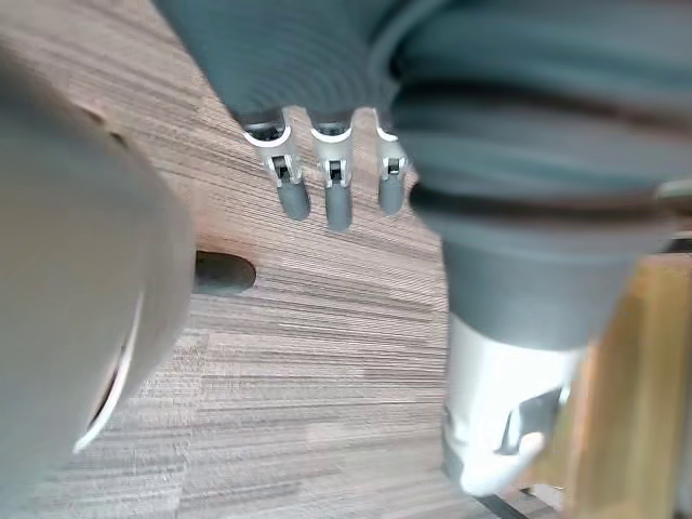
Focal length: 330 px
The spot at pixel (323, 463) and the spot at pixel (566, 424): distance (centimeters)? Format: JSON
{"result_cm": 45.3}
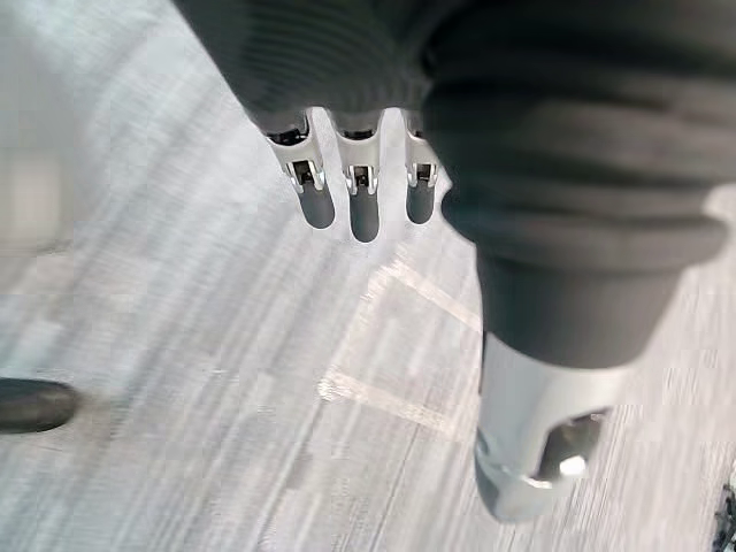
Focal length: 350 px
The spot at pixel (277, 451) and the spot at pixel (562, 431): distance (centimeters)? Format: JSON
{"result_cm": 64.7}
